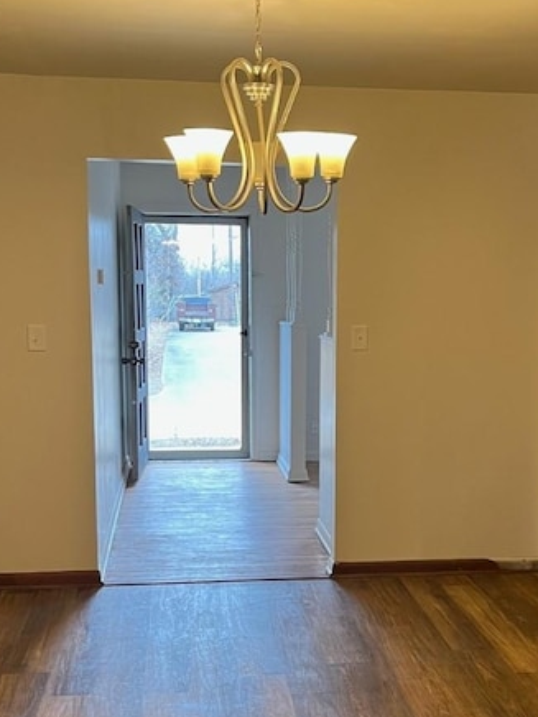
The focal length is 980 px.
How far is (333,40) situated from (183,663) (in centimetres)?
245

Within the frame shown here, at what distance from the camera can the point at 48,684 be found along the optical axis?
11.8 ft

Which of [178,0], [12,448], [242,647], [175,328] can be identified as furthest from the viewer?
[175,328]

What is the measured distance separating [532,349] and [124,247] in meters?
3.54

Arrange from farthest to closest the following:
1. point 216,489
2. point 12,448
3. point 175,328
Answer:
point 175,328 > point 216,489 > point 12,448

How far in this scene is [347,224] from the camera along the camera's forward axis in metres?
4.77

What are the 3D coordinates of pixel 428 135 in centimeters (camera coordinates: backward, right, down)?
(-477, 77, -107)

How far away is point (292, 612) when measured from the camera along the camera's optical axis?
4.33 metres

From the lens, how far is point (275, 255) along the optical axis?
27.3ft

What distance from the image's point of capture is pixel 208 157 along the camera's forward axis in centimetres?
328

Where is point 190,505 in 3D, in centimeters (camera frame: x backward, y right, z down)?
(-652, -52, 98)

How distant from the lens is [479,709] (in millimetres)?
3287

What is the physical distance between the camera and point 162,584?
15.7ft

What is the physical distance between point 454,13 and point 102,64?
5.46 feet

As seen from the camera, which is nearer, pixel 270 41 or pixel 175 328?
pixel 270 41

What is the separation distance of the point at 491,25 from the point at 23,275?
2.41 m

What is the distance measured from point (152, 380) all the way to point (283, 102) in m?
4.15

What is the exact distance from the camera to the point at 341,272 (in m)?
4.79

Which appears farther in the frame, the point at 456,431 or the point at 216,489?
the point at 216,489

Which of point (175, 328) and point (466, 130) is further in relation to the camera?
point (175, 328)

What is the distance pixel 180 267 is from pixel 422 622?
488cm

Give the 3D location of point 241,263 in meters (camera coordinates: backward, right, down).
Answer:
(-8.45, -0.23, -0.79)

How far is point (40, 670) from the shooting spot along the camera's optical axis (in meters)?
3.74
